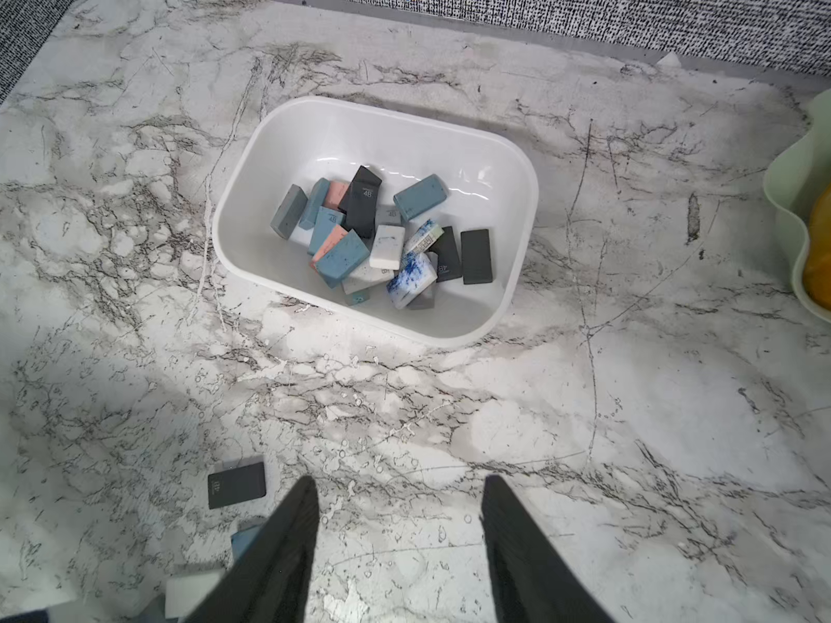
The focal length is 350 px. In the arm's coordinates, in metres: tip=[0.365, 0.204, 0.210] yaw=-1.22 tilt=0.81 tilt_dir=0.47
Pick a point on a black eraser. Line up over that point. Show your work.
Black eraser: pixel (475, 239)
Spot straight below the gripper: (434, 456)
Offset right in the picture ≈ 0.041 m
Offset up in the picture ≈ 0.170 m
Picture right, in the arm's axes = (cos(yaw), sin(yaw)) = (cos(-1.22), sin(-1.22)) = (0.344, -0.939)
Picture up, in the arm's axes = (-sin(yaw), cos(yaw)) = (0.939, 0.344)
Move = offset right × picture right + offset up × picture up = 0.041 × (0.344, -0.939) + 0.170 × (0.939, 0.344) = (0.174, 0.020) m
Target = tip + move = (0.365, 0.204) + (0.174, 0.020) = (0.539, 0.224) m
Distance to move = √(0.174² + 0.020²) = 0.175 m
Lined up before moving (within 0.02 m)? 0.175 ≥ 0.02, so no
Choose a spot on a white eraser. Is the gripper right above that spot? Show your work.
White eraser: pixel (389, 241)
Spot straight below the gripper: (434, 456)
Offset right in the picture ≈ -0.034 m
Offset up in the picture ≈ 0.163 m
Picture right, in the arm's axes = (cos(yaw), sin(yaw)) = (cos(-1.22), sin(-1.22)) = (0.344, -0.939)
Picture up, in the arm's axes = (-sin(yaw), cos(yaw)) = (0.939, 0.344)
Move = offset right × picture right + offset up × picture up = -0.034 × (0.344, -0.939) + 0.163 × (0.939, 0.344) = (0.141, 0.088) m
Target = tip + move = (0.365, 0.204) + (0.141, 0.088) = (0.506, 0.292) m
Distance to move = √(0.141² + 0.088²) = 0.166 m
Lined up (within 0.02 m)? 0.166 ≥ 0.02, so no
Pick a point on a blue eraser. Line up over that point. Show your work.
Blue eraser: pixel (423, 195)
Spot straight below the gripper: (434, 456)
Offset right in the picture ≈ -0.005 m
Offset up in the picture ≈ 0.211 m
Picture right, in the arm's axes = (cos(yaw), sin(yaw)) = (cos(-1.22), sin(-1.22)) = (0.344, -0.939)
Picture up, in the arm's axes = (-sin(yaw), cos(yaw)) = (0.939, 0.344)
Move = offset right × picture right + offset up × picture up = -0.005 × (0.344, -0.939) + 0.211 × (0.939, 0.344) = (0.196, 0.077) m
Target = tip + move = (0.365, 0.204) + (0.196, 0.077) = (0.561, 0.281) m
Distance to move = √(0.196² + 0.077²) = 0.211 m
Lined up before moving (within 0.02 m)? 0.211 ≥ 0.02, so no
